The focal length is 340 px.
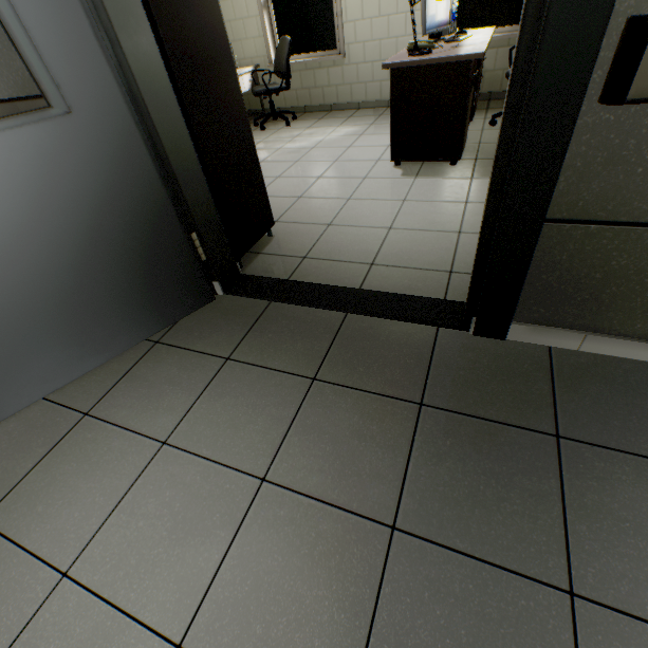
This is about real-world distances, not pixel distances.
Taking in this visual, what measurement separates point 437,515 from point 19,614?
54.2 inches

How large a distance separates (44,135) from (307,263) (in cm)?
146

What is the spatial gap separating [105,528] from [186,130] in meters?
1.82

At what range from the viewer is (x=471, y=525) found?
1079 mm

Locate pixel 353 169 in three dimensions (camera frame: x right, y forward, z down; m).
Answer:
(0.32, 3.64, -1.65)

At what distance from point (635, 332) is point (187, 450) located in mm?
1934

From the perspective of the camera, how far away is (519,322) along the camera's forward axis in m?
1.56

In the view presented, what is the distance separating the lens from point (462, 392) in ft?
4.75

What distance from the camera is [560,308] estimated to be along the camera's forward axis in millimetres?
1445

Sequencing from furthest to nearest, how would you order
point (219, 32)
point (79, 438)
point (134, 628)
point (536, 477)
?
1. point (219, 32)
2. point (79, 438)
3. point (536, 477)
4. point (134, 628)

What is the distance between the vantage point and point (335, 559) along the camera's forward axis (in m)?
1.06

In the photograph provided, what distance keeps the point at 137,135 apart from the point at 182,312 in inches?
36.3

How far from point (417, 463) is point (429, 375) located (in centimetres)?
42

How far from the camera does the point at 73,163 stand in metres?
1.41

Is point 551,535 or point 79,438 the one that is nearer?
point 551,535

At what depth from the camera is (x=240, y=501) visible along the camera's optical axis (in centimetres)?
124

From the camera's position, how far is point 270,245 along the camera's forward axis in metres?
2.65

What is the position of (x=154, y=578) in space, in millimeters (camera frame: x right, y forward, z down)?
(-550, 1093, 829)

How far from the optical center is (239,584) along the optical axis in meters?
1.05

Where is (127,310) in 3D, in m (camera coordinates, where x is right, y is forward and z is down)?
(-1.05, 1.81, -0.07)

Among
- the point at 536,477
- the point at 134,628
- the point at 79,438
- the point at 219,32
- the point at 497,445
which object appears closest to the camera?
the point at 134,628

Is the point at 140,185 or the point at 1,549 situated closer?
the point at 1,549
